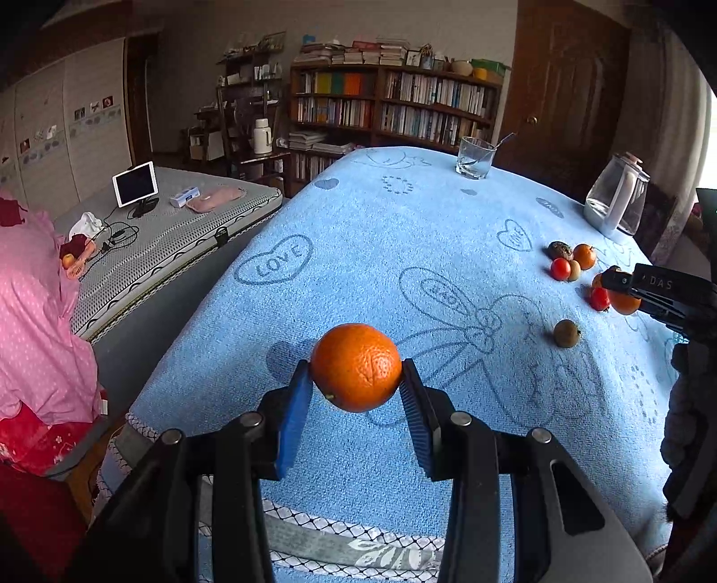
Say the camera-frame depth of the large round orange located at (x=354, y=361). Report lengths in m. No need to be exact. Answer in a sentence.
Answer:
The estimated depth of the large round orange located at (x=354, y=361) from the camera is 0.10m.
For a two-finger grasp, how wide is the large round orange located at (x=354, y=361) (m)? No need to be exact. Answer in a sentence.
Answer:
Side to side, the width of the large round orange located at (x=354, y=361) is about 0.04m.
